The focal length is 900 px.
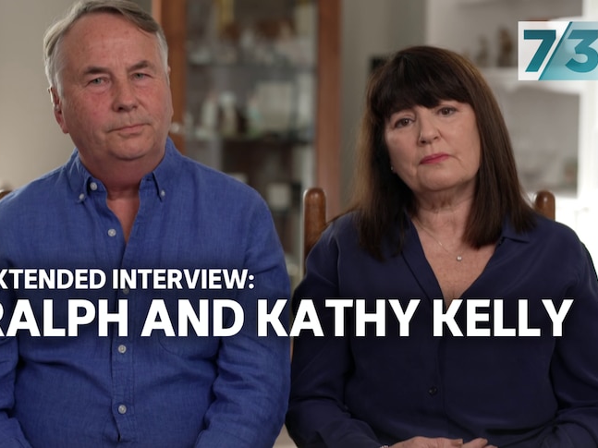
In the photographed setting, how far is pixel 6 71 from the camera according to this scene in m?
3.59

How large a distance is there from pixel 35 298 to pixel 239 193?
0.34 meters

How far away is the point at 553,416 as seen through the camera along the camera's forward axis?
4.64 feet

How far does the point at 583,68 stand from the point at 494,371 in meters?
0.69

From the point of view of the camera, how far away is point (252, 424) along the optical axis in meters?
1.31

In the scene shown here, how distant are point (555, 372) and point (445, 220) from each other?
0.29 m

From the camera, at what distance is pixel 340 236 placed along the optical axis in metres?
1.48

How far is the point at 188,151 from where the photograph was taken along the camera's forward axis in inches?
148

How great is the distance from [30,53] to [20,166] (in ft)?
1.52

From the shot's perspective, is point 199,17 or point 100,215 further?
point 199,17

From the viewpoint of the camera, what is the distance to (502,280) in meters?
1.41

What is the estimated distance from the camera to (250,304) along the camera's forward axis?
1.35 metres

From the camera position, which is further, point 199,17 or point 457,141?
point 199,17

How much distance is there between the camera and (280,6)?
12.6 ft

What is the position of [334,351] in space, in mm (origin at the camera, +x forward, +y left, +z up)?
(1444, -56, -204)

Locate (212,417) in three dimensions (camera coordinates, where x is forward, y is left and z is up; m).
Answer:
(1.31, 0.13, -0.28)

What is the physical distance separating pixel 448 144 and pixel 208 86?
2471mm

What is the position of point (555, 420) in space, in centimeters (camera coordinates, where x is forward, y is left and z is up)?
(140, -39, -30)

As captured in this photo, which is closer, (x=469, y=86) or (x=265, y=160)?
(x=469, y=86)

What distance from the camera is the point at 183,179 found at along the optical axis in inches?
54.8

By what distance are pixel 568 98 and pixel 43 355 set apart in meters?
2.63
